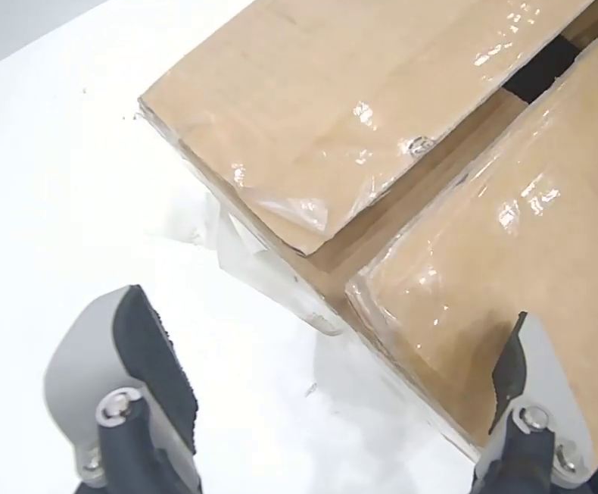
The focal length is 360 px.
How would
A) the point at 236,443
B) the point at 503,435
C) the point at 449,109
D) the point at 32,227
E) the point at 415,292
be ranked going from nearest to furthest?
the point at 503,435 < the point at 415,292 < the point at 449,109 < the point at 236,443 < the point at 32,227

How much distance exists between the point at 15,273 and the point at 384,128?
35.6 centimetres

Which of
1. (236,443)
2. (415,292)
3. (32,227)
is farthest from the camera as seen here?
(32,227)

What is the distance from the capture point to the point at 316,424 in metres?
0.278

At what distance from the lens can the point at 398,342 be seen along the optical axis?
0.409 ft

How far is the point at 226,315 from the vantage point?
31.0 cm

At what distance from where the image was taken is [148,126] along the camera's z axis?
367 millimetres

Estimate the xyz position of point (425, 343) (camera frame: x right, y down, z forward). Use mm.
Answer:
(45, 35, 124)

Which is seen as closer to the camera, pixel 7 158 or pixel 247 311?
pixel 247 311

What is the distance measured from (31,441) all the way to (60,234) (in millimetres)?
182

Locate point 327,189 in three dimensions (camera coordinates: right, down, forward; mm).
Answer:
(12, -23, 150)

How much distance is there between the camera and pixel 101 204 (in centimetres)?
35.1

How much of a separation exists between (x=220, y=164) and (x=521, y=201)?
0.408ft

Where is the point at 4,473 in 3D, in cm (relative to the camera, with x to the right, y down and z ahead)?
(-25.6, 19.2, 29.5)

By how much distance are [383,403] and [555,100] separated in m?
0.232

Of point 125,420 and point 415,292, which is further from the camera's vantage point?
point 415,292

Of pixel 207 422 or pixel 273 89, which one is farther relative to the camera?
pixel 207 422

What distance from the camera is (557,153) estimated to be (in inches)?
5.56

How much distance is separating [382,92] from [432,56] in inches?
1.08

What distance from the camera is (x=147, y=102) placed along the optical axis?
0.176m

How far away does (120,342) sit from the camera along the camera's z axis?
91mm

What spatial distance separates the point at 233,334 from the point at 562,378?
256 mm

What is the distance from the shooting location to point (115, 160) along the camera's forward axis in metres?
0.362
